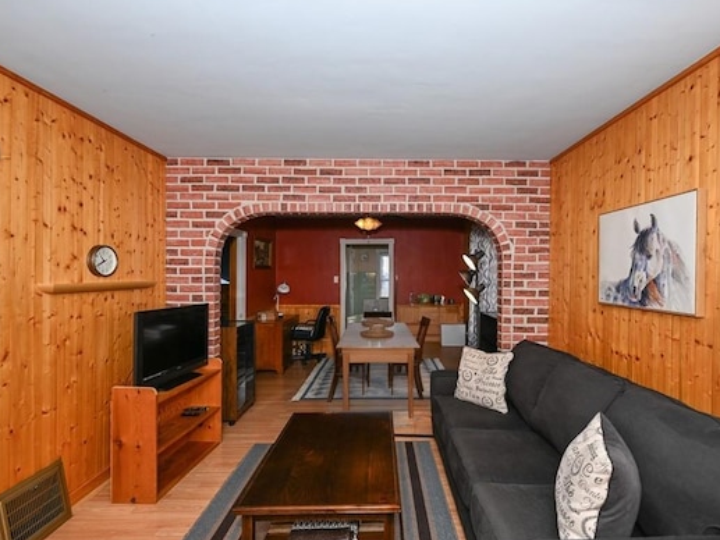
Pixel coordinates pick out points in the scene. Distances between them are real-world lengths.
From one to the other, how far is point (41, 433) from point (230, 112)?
209 centimetres

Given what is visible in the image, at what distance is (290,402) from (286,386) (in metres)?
0.71

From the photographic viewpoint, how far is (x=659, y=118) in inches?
93.0

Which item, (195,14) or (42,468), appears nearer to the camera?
(195,14)

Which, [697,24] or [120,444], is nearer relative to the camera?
[697,24]

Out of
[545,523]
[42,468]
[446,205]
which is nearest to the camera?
[545,523]

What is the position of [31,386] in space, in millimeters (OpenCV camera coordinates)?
(-1732, 617, 2528)

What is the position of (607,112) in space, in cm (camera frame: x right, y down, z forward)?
(150, -96, 266)

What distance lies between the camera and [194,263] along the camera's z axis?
3950 millimetres

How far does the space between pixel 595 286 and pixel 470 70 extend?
1.81 meters

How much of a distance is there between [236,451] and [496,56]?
321 centimetres

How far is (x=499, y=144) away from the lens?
3.33 meters

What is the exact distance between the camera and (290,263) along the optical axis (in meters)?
8.15

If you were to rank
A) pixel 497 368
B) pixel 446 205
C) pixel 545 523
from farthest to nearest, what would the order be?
pixel 446 205
pixel 497 368
pixel 545 523

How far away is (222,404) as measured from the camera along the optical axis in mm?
3904

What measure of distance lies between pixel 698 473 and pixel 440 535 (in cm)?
140

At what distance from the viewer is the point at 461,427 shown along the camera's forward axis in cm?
275

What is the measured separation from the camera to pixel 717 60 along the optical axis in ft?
6.32

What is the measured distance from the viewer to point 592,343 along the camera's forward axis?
312cm

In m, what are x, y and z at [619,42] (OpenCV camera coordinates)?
(1.09, -0.96, 1.85)

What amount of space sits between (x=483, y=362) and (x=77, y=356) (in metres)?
2.65

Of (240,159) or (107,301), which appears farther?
(240,159)

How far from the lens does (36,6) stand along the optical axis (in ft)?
5.76
